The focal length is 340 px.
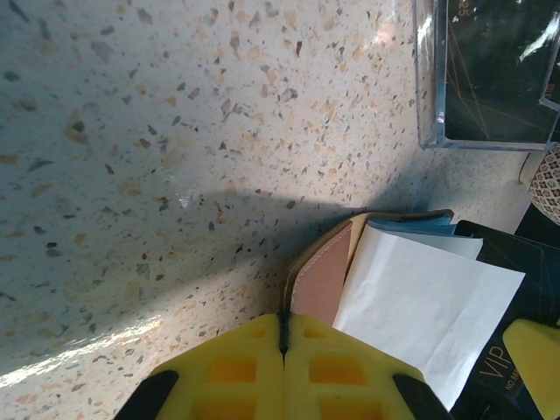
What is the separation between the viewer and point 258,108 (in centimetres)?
8.8

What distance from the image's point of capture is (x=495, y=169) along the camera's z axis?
0.281 m

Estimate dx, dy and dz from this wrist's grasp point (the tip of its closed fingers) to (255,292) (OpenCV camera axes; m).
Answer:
(-0.010, -0.004, 0.030)

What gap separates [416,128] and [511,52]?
4.6cm

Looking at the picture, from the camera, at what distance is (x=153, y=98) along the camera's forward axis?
0.227 ft

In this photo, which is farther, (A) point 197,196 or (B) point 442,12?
(B) point 442,12

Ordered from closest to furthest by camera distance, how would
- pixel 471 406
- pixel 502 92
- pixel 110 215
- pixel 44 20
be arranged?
1. pixel 44 20
2. pixel 110 215
3. pixel 502 92
4. pixel 471 406

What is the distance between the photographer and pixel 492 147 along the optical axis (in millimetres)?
145

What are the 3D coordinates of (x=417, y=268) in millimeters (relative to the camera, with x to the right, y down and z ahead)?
(57, 24, 142)

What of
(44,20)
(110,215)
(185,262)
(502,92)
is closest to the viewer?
(44,20)

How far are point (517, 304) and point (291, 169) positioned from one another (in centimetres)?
14.2

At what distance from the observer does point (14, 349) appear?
7.2 cm

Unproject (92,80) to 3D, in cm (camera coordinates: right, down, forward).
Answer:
(-3.4, -2.3, 6.1)

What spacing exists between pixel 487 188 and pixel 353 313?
0.211m

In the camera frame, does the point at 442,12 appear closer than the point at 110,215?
No

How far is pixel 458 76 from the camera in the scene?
0.422 ft

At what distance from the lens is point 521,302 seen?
0.166 meters

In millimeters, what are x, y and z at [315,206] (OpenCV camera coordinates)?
(13, -1, 125)

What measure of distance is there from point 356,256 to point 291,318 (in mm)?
72

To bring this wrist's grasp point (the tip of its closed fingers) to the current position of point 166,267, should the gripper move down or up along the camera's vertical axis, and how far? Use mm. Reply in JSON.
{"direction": "up", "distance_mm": 19}

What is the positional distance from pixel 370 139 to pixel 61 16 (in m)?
0.104

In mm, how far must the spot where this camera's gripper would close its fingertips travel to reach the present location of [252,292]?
31

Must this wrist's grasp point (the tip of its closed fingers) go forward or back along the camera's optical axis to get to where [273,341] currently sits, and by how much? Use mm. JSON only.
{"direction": "back", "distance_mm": 20}

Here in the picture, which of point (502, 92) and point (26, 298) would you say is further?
point (502, 92)

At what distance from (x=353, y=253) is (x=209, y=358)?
98 millimetres

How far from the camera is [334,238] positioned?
0.405 feet

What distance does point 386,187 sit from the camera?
15.8 centimetres
